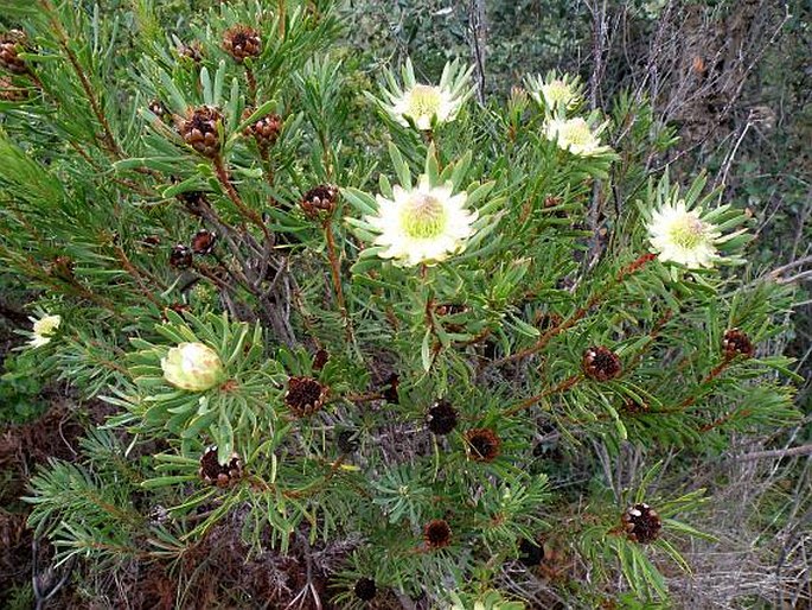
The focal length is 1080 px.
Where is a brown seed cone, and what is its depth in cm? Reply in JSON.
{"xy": [203, 131], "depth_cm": 42.7}
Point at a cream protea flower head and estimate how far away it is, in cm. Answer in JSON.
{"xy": [421, 214], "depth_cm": 43.0}
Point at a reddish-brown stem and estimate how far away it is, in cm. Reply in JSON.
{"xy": [577, 312], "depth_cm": 52.1}
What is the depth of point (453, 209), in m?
0.444
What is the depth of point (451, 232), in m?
0.434
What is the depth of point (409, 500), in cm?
56.0
